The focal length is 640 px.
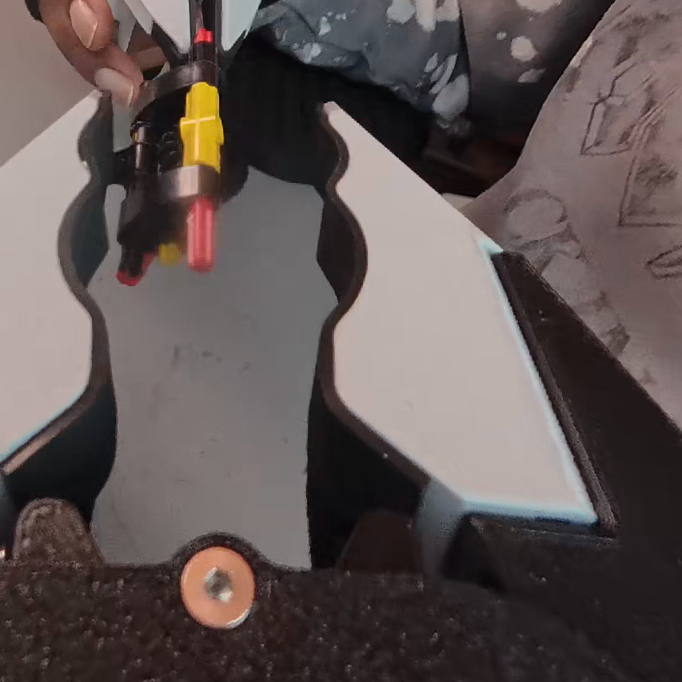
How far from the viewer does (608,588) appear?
6.9 centimetres

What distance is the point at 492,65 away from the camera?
0.400 metres

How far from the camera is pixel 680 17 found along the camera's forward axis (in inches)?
10.76

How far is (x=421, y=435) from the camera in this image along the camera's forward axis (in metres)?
0.075
